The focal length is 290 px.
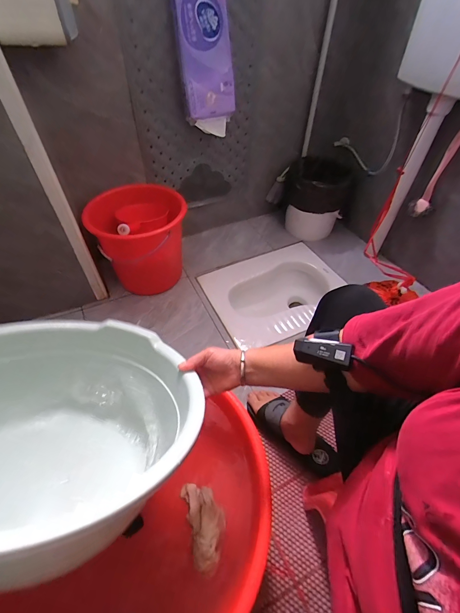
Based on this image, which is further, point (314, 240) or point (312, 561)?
point (314, 240)

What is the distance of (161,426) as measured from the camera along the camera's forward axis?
18.41 inches

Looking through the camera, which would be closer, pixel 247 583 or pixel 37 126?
pixel 247 583

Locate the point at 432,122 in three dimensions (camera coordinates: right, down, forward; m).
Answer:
(0.586, -0.533, 0.833)

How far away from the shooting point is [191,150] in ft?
3.502

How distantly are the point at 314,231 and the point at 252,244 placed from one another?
272 mm

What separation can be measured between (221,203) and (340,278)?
0.632 metres

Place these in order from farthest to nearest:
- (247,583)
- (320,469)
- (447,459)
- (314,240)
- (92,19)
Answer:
(314,240)
(92,19)
(320,469)
(247,583)
(447,459)

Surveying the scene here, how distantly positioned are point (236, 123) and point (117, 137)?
1.395 ft

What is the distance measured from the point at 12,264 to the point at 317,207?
46.23 inches

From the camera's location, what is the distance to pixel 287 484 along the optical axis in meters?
0.676

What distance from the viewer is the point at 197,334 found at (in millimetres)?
950

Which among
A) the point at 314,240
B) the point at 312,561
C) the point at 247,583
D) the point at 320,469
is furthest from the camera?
the point at 314,240

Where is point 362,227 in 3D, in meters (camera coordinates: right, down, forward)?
(0.617, -0.365, 1.335)

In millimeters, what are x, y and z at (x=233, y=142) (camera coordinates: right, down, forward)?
(12, -629, 1104)

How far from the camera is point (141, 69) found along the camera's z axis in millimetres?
859

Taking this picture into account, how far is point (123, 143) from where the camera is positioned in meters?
0.978

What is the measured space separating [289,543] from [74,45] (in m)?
1.359

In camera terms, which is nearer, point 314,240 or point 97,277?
point 97,277

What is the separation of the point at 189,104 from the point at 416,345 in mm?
973

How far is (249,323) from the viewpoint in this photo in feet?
3.371

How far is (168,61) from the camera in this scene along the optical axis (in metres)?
0.849

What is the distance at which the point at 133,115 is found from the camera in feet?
3.053
